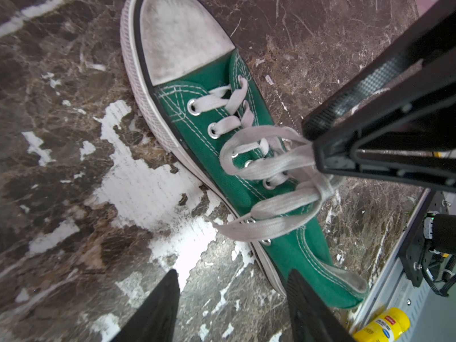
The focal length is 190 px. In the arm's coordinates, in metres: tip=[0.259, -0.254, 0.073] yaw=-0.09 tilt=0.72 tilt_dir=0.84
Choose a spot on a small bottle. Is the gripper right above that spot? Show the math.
Small bottle: pixel (390, 324)
Spot straight below the gripper: (190, 247)
Gap right in the image ≈ 0.262 m
Gap up in the image ≈ -0.122 m
Image right, in the arm's axes = (cos(yaw), sin(yaw)) = (cos(-0.09), sin(-0.09)) = (0.996, -0.090)
Image up, in the arm's axes = (-sin(yaw), cos(yaw)) = (0.090, 0.996)
Move = gap right × image right + gap up × image up = 0.262 × (0.996, -0.090) + (-0.122) × (0.090, 0.996) = (0.250, -0.145) m
New position = tip + move = (0.259, -0.254) + (0.250, -0.145) = (0.509, -0.399) m
Distance to move = √(0.250² + (-0.145)²) = 0.289 m
Lined up (within 0.02 m)? 0.289 ≥ 0.02, so no
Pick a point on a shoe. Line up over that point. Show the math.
Shoe: pixel (198, 96)
Spot straight below the gripper: (190, 247)
Gap right in the image ≈ -0.011 m (measured parallel to the ground, though from here the point appears right of the landing spot)
Gap up in the image ≈ 0.095 m
Image right, in the arm's axes = (cos(yaw), sin(yaw)) = (cos(-0.09), sin(-0.09)) = (0.996, -0.090)
Image up, in the arm's axes = (-sin(yaw), cos(yaw)) = (0.090, 0.996)
Move = gap right × image right + gap up × image up = -0.011 × (0.996, -0.090) + 0.095 × (0.090, 0.996) = (-0.002, 0.096) m
New position = tip + move = (0.259, -0.254) + (-0.002, 0.096) = (0.257, -0.158) m
Distance to move = √((-0.002)² + 0.096²) = 0.096 m
Lined up already (within 0.02 m)? 0.096 ≥ 0.02, so no
